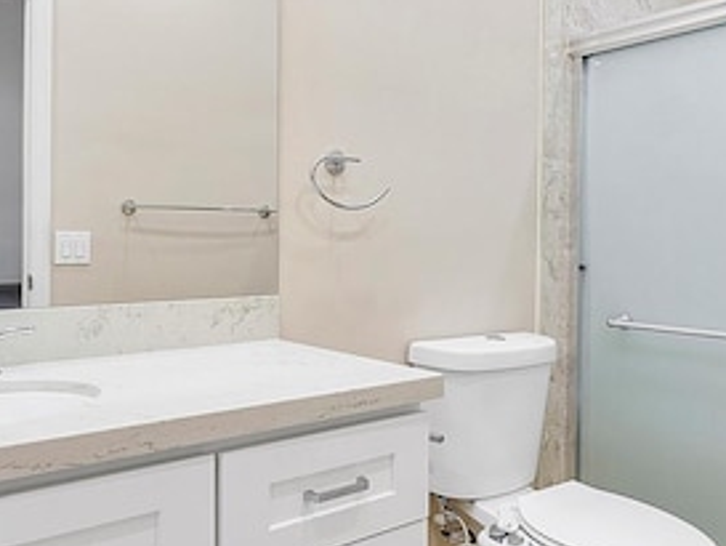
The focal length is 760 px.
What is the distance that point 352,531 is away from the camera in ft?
3.80

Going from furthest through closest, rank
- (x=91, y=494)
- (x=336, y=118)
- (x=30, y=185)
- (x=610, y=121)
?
(x=610, y=121)
(x=336, y=118)
(x=30, y=185)
(x=91, y=494)

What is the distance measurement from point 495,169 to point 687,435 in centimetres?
90

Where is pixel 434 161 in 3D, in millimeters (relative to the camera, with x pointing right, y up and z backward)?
(193, 292, -1961)

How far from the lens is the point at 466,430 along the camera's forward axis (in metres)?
1.84

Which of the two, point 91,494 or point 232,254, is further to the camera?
point 232,254

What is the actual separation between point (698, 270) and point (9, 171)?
1.65 m

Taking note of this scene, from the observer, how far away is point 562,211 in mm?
2269

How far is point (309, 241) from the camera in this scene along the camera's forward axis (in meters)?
1.75

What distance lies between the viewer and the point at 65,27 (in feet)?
4.80

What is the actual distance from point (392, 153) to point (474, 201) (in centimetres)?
31

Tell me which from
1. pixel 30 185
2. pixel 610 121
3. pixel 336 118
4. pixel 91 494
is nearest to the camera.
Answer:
pixel 91 494

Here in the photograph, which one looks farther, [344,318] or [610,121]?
[610,121]

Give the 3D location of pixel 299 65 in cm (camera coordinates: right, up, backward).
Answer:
(-14, 47, -172)

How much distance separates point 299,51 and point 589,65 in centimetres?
100

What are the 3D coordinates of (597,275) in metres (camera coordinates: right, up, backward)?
(0.71, -0.01, -2.25)

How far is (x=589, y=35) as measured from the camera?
7.34 feet

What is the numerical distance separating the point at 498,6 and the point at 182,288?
120 centimetres

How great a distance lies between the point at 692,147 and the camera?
1.99 metres

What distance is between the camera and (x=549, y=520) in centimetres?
169

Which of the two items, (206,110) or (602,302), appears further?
(602,302)

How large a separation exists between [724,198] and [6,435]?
173cm

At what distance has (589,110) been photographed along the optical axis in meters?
2.26
